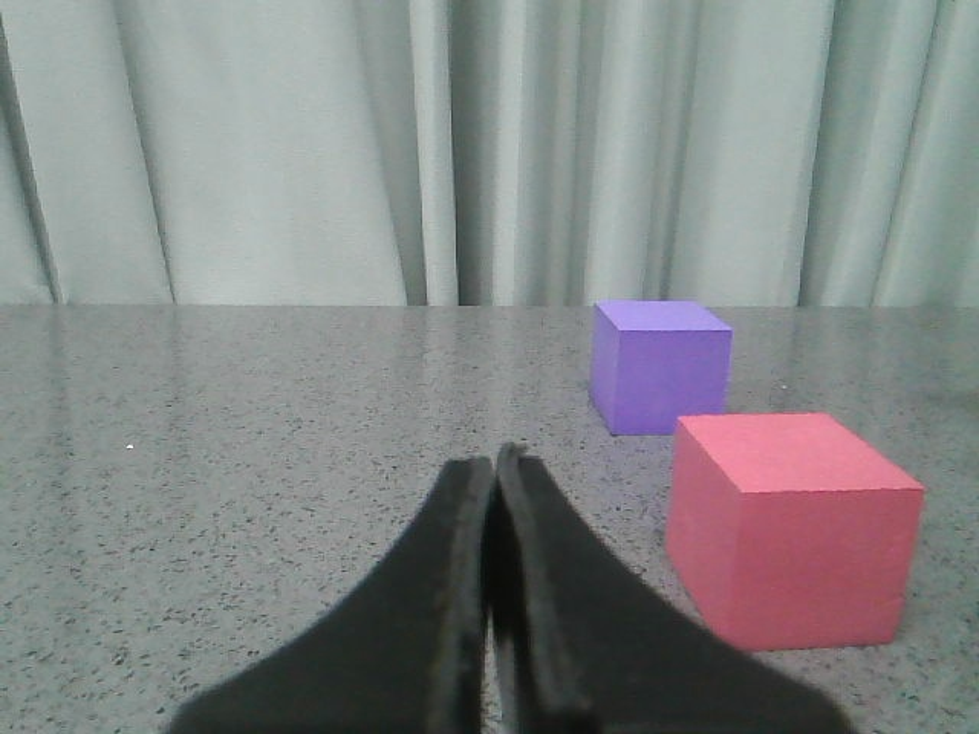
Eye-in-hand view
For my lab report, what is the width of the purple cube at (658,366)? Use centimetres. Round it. ~8 cm
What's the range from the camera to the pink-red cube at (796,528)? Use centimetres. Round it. ~24 cm
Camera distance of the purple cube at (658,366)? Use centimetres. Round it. ~40 cm
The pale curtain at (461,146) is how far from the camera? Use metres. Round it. ~0.65 m
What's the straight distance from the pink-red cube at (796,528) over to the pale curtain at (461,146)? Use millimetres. ~483 mm
